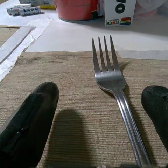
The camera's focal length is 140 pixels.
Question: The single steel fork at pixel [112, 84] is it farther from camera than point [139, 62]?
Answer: No.

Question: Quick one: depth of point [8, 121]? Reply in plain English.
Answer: As far as I can tell, point [8, 121] is 6.5 cm from the camera.

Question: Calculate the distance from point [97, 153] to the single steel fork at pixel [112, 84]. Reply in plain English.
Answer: The single steel fork at pixel [112, 84] lies at a distance from point [97, 153] of about 6.0 cm.

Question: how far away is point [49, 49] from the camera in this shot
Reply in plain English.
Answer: Relative to the camera, point [49, 49] sits at a depth of 18.7 cm.

